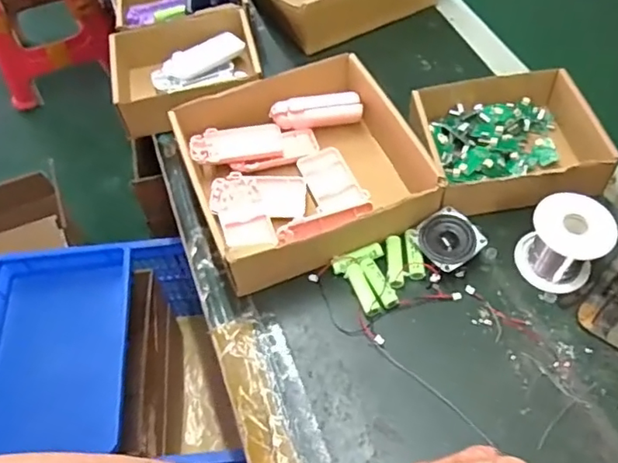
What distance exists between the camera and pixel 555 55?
95.8cm

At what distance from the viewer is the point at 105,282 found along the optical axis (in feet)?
3.229

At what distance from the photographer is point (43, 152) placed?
1688mm

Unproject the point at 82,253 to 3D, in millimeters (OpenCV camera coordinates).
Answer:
(-399, 39, 987)

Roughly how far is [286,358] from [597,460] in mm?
250

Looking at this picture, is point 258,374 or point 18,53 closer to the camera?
point 258,374

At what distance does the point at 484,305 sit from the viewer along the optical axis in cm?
49.1

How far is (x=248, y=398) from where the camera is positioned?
1.501ft

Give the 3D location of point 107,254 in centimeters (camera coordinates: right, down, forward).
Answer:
(-35.9, 4.1, 99.6)

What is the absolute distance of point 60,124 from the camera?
161.5 centimetres

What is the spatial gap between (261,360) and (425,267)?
0.551ft

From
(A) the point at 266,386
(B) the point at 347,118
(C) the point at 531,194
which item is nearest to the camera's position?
(A) the point at 266,386

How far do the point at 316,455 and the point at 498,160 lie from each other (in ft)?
1.085

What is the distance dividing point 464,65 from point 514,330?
1.100ft

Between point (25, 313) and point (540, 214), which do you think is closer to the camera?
point (540, 214)

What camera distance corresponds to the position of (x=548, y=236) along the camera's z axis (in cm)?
47.1

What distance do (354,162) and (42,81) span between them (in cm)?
130.6

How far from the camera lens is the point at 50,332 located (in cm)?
94.3

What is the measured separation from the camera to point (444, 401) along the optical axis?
44.9 cm

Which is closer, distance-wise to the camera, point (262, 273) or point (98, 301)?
point (262, 273)

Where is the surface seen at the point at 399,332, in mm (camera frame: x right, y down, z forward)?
(78, 87, 485)

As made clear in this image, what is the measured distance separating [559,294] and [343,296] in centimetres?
18.9

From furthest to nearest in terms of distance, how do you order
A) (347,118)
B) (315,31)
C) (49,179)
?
(49,179) > (315,31) > (347,118)
